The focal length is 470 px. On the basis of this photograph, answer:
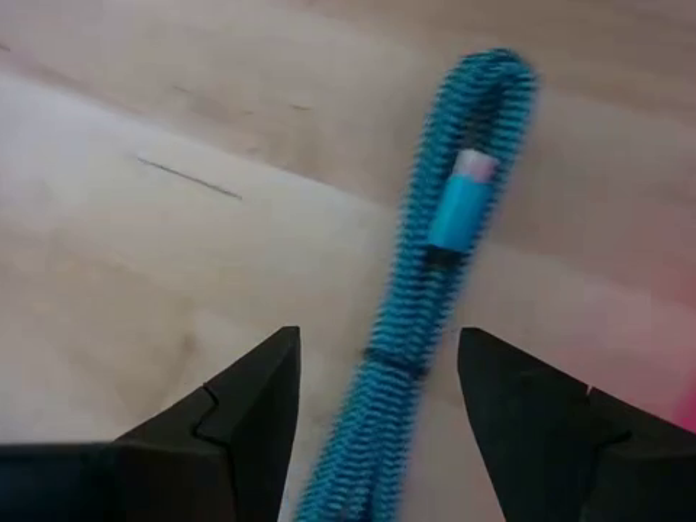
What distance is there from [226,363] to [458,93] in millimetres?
99

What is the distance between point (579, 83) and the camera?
0.410 feet

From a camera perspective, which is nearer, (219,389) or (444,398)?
(219,389)

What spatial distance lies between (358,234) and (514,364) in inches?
2.41

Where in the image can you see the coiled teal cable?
[429, 326]

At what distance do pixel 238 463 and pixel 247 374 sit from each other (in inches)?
0.76

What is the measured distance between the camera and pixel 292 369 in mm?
91

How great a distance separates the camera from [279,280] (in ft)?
0.444

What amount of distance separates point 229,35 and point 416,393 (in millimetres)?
115

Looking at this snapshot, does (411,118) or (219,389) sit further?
(411,118)

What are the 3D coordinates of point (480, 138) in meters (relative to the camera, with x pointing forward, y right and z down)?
(0.125, 0.035, -0.032)

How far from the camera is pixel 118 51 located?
138 mm

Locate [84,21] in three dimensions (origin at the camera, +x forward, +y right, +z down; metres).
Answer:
(0.138, -0.079, -0.072)

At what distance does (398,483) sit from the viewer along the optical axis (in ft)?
0.424

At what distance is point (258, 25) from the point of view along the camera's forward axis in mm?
133

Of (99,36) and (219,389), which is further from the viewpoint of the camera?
(99,36)

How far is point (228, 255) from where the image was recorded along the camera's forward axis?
137mm

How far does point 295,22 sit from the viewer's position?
132mm
